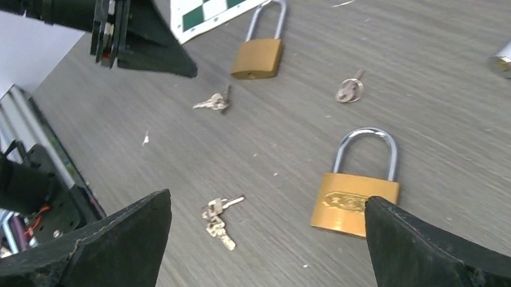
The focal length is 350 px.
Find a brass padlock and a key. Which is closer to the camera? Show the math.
Brass padlock: at (347, 190), depth ≈ 30.0 cm
Key: at (351, 89), depth ≈ 35.3 cm
Depths: 30.0 < 35.3
Answer: brass padlock
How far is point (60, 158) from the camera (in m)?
0.514
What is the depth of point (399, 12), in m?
0.367
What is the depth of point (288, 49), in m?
0.412
